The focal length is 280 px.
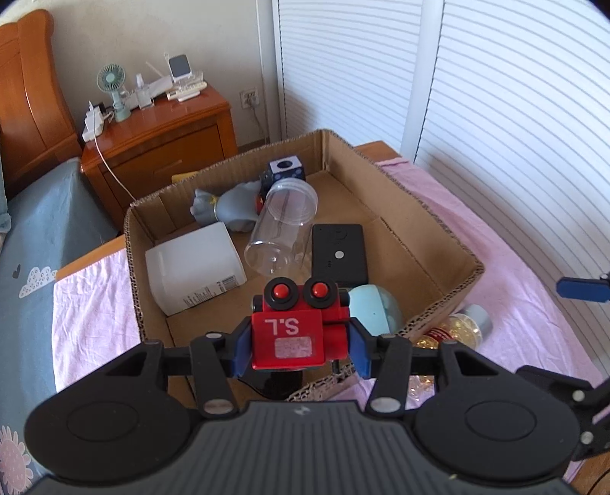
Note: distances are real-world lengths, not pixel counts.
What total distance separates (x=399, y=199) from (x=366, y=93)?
606mm

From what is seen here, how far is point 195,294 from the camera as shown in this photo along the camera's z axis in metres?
0.235

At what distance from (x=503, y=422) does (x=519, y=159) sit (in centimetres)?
51.7

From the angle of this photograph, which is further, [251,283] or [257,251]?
[251,283]

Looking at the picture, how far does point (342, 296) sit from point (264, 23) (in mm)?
1223

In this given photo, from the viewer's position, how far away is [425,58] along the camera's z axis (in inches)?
17.06

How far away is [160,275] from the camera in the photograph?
0.738ft

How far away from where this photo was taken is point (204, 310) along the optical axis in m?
0.247

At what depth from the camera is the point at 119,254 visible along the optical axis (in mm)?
311

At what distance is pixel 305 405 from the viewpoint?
60 millimetres

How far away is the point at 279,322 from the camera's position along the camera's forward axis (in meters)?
0.135

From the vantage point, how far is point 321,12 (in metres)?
0.639

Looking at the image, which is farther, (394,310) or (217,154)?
(217,154)

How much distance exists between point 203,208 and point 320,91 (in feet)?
2.703

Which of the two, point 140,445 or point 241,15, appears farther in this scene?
point 241,15

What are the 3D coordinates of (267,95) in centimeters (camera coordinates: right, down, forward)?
(-15.7, -73.6, 115.0)

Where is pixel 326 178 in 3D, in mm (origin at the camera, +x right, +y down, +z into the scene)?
(33, -100, 358)
